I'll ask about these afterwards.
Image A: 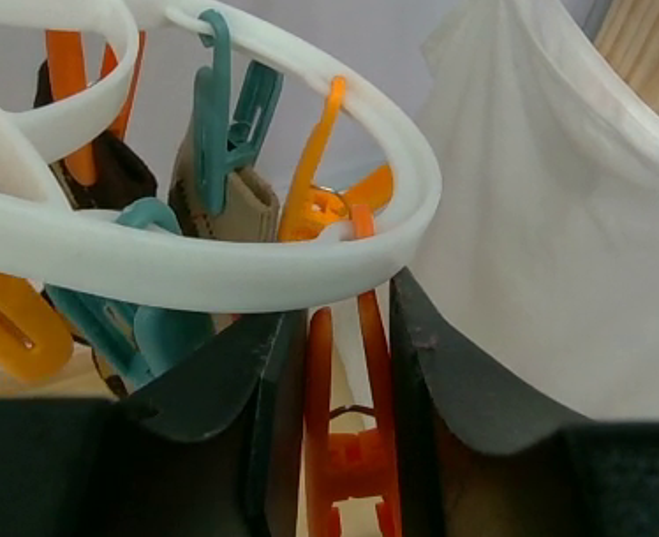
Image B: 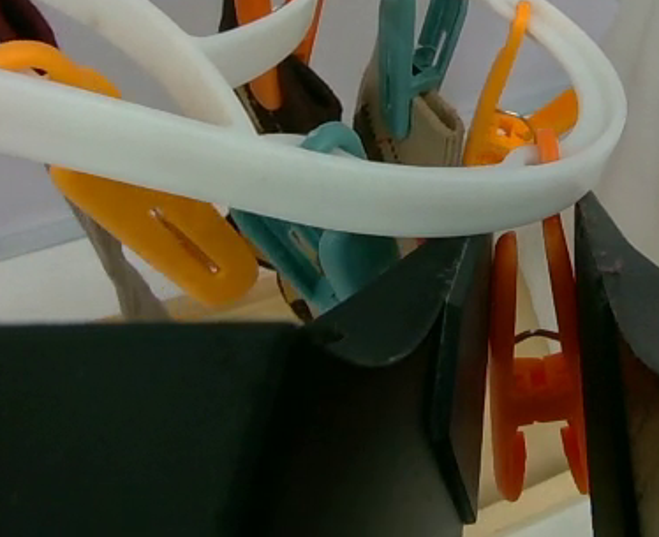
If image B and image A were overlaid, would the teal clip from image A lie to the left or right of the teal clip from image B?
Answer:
left
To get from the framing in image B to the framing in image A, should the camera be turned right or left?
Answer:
right
